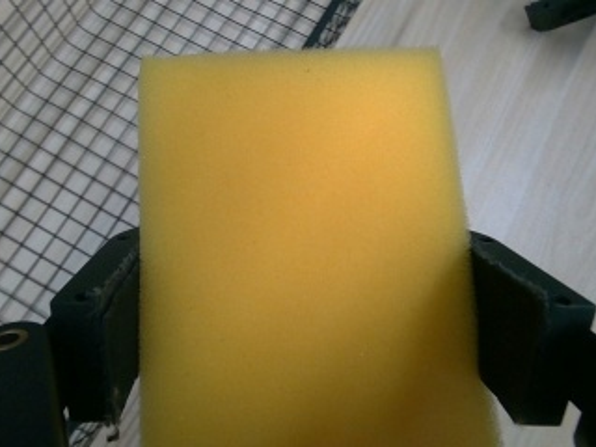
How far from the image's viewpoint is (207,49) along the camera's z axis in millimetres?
250

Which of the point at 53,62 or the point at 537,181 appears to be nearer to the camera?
the point at 53,62

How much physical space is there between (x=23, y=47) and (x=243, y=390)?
0.26 metres

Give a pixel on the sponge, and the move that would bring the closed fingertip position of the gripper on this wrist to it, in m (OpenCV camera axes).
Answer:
[300,252], offset (0.001, -0.002, -0.034)

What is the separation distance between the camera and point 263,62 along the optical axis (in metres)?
0.08

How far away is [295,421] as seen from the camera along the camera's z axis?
2.98 inches

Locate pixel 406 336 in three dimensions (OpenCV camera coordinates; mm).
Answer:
(21, 22, 81)

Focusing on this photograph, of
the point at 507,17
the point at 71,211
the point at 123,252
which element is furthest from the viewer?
the point at 507,17

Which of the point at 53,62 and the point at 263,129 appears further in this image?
the point at 53,62

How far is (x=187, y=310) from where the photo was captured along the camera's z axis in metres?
0.08

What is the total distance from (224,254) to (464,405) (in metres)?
0.06

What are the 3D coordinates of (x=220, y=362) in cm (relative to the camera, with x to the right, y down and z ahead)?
(-1.5, 2.6, 7.5)

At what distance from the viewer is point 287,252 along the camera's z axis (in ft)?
0.26

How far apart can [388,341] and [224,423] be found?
3.5cm

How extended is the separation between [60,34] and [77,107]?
0.166 feet

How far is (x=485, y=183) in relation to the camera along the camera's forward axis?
0.835 feet

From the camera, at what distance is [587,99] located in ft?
0.91

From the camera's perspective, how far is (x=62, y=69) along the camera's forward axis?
0.23 meters
